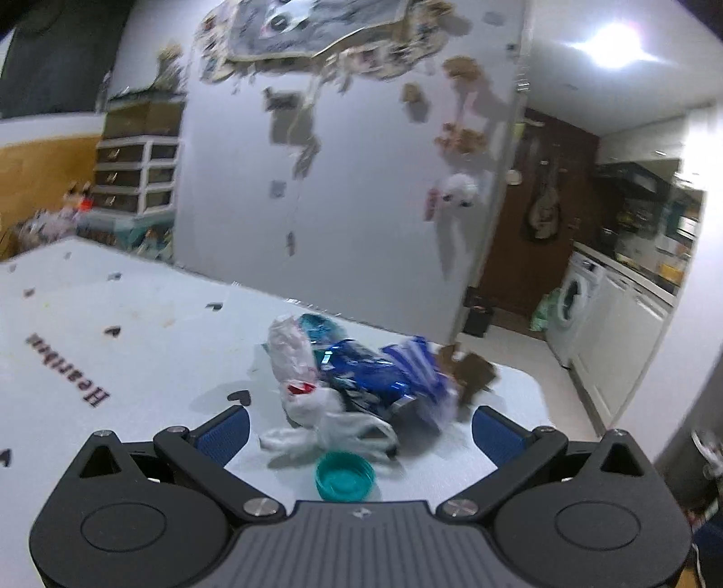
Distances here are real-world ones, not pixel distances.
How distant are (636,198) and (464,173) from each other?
2.479 metres

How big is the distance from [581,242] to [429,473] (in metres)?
3.179

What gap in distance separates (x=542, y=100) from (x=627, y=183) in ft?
3.114

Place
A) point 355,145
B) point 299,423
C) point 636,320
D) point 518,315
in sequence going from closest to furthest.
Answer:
point 299,423 < point 355,145 < point 636,320 < point 518,315

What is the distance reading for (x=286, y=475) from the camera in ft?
0.876

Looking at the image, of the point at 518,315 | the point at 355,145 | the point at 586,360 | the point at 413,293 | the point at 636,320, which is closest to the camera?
the point at 355,145

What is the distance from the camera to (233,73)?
87.5cm

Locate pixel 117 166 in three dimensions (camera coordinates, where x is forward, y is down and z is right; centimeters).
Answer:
(88.8, -60.4, -89.1)

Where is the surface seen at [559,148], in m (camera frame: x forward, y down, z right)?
(2.330, -1.651, 1.776)

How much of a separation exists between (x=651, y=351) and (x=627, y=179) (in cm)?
143.2

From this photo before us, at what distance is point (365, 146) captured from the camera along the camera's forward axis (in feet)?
2.968

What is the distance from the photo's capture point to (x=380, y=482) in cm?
27.9

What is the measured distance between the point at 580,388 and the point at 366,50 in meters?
2.259

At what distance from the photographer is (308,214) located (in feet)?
3.407

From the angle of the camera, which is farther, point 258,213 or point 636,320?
point 636,320

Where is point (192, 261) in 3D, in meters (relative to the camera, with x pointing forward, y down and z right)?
(1.229, -0.286, -0.684)

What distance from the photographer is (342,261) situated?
1074 mm

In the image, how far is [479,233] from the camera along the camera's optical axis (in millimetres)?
928

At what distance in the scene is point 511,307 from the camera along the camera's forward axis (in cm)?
301.4

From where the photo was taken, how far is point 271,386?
369 millimetres

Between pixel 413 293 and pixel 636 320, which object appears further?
pixel 636 320

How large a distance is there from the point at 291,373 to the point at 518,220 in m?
2.960
